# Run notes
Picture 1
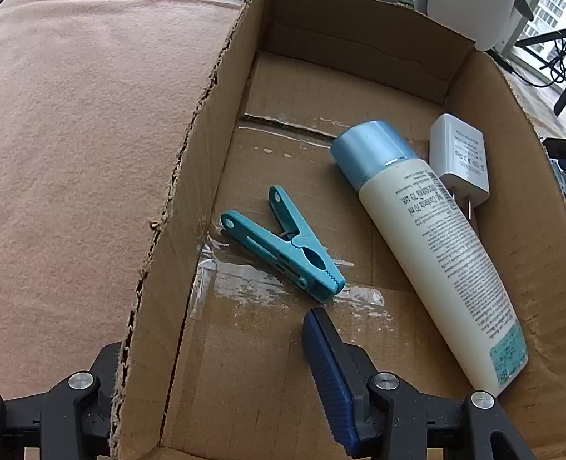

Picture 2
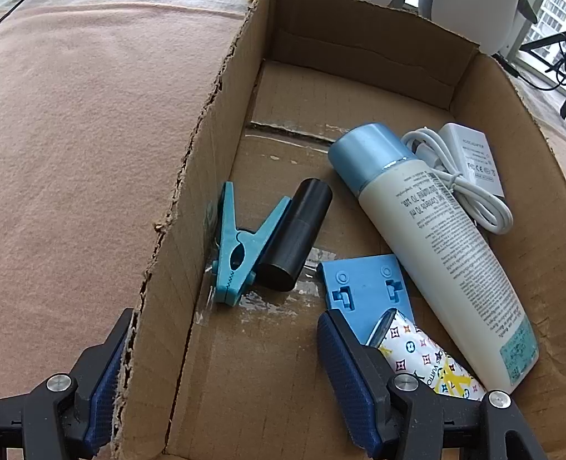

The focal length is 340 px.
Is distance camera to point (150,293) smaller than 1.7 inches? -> no
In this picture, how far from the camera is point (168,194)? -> about 6.1 inches
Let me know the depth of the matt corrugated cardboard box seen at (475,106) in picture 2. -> about 8.3 inches
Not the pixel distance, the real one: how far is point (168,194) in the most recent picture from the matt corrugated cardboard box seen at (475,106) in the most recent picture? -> about 8.5 inches
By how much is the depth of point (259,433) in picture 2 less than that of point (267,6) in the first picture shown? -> 3.4 inches
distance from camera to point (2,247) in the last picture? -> about 4.8 inches
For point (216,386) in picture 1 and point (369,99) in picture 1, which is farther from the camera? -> point (369,99) in picture 1
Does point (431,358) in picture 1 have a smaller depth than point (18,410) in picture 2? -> no
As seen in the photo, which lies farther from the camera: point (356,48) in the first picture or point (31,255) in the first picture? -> point (356,48) in the first picture
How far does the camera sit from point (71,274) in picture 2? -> about 4.9 inches
